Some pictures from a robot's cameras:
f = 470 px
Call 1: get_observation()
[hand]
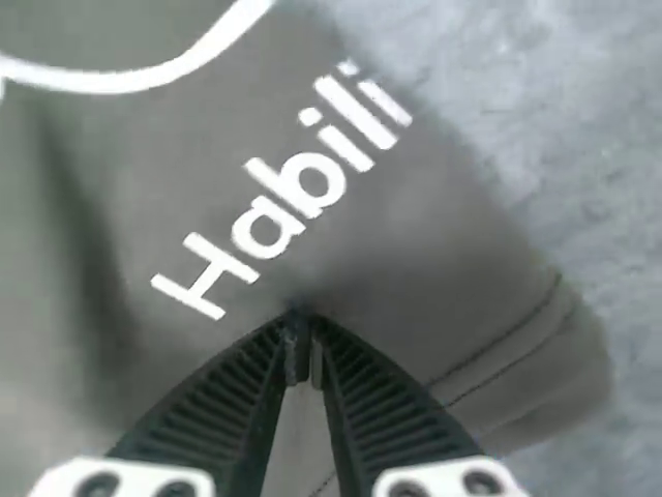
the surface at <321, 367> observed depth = 12 cm
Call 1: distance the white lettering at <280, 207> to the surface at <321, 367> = 4 cm
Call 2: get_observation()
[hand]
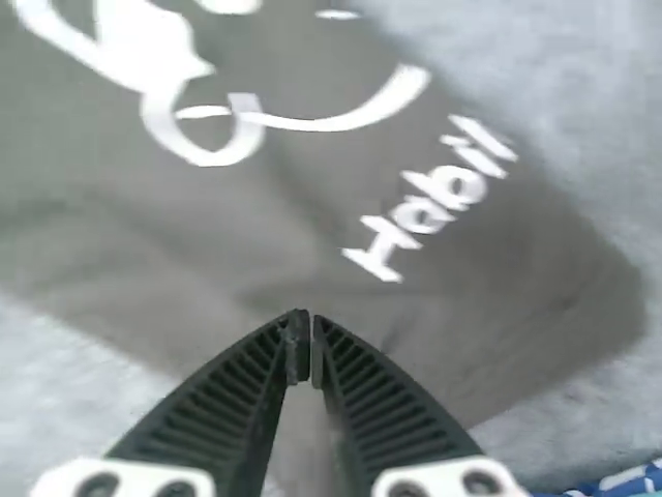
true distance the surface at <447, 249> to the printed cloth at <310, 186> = 5 cm
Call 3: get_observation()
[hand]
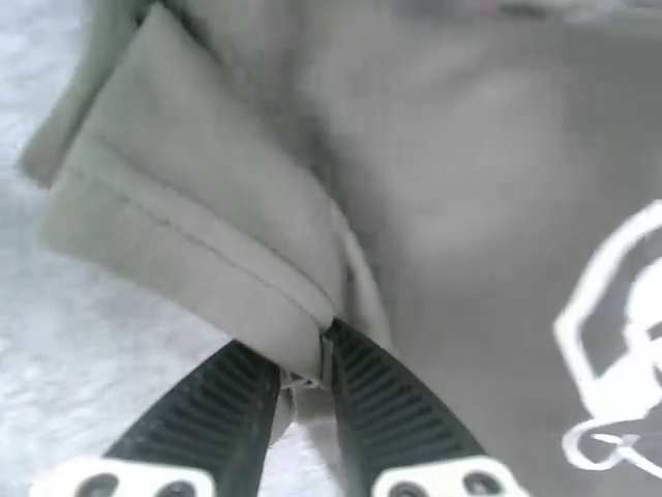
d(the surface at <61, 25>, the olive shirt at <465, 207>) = 12 cm
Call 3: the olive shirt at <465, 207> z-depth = 14 cm
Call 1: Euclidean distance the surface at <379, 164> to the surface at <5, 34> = 8 cm
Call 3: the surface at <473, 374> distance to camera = 16 cm
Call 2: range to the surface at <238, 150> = 15 cm
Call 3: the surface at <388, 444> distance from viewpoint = 9 cm
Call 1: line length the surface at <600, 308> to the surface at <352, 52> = 9 cm
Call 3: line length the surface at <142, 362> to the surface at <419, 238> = 11 cm
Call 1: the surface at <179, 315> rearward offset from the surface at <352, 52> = 2 cm
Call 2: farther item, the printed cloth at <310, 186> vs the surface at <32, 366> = the surface at <32, 366>
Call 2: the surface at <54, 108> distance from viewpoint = 14 cm
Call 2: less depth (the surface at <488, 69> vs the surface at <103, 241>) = the surface at <488, 69>
